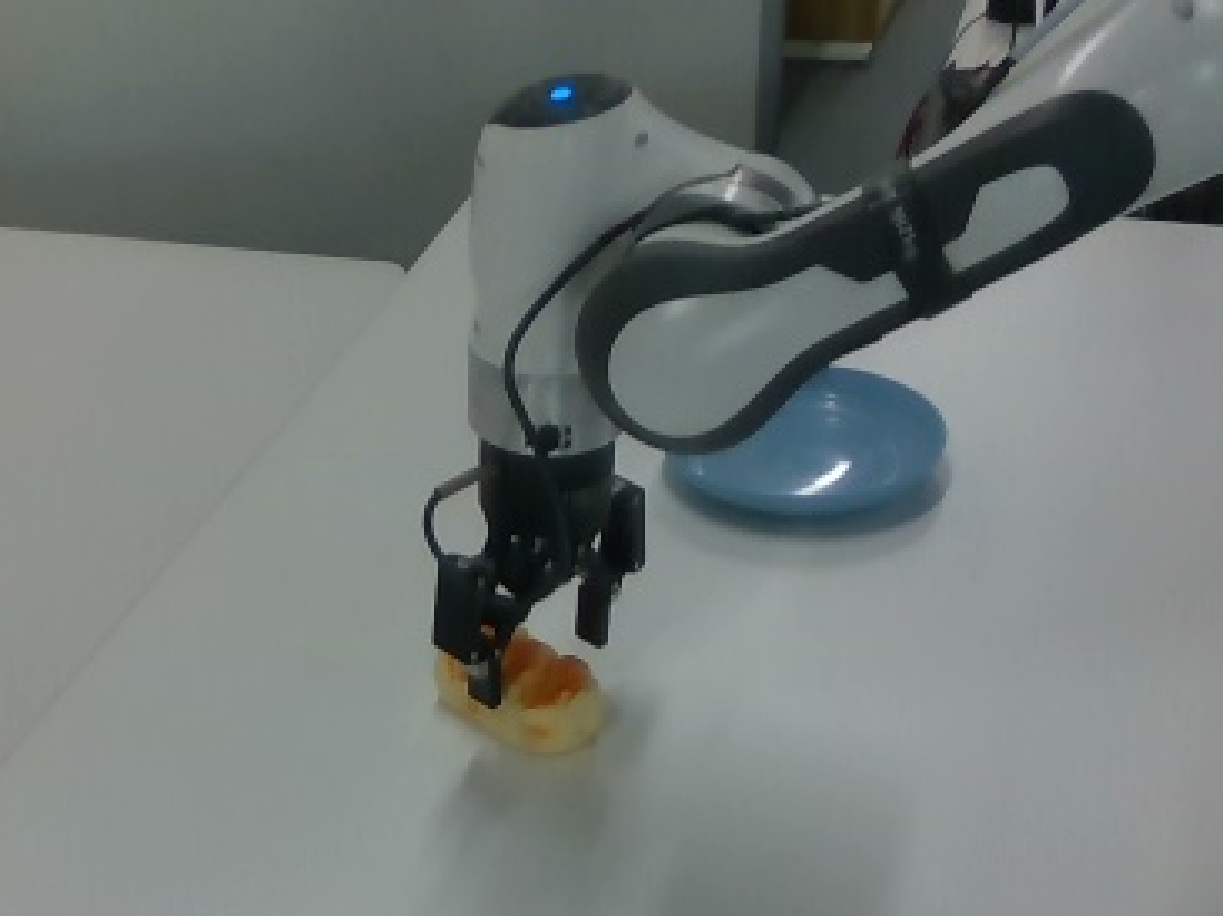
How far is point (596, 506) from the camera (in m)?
1.108
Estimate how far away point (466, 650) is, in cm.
113.2
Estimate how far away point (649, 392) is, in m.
0.929
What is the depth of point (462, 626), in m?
1.124
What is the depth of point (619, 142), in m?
0.977
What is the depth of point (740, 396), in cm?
92.3
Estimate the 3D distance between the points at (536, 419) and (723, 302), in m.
0.170
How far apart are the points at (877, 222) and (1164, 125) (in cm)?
12.1
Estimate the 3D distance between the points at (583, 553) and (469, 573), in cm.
8.0
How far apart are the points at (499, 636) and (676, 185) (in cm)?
27.5
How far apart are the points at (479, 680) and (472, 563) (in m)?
0.079
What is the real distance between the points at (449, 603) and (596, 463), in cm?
11.2
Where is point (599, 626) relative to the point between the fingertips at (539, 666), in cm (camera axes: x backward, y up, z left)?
-0.8, 2.4, -3.7
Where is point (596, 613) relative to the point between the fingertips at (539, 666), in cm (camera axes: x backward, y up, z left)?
-0.5, 3.2, -3.4
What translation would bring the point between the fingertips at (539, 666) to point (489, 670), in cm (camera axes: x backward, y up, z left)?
4.6, -0.3, 3.3
